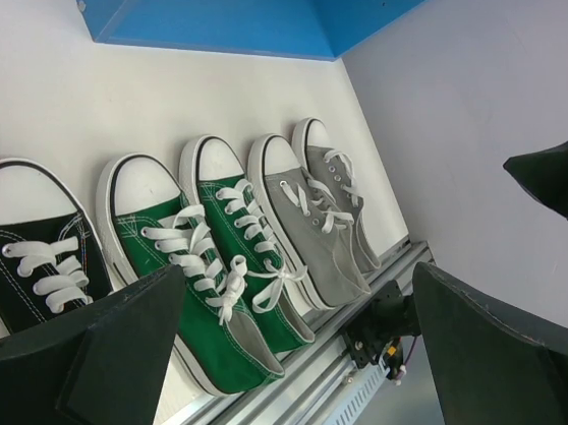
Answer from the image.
**Question:** If the photo were cut vertically halfway between the grey sneaker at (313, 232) and the green shoe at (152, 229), would the grey sneaker be on the left or right piece?
**Answer:** right

**Question:** Suppose a gust pushed the green shoe leftward in the camera's view. Would that bring it nearer to the grey sneaker side to side?
**Answer:** no

**Question:** For an observer way out past the grey sneaker and the green shoe, facing the camera, which would be the foreground object, the grey sneaker or the green shoe?
**Answer:** the grey sneaker

**Question:** If a flash went off at the camera, which object would its light reach last, the green shoe or the grey sneaker?
**Answer:** the grey sneaker

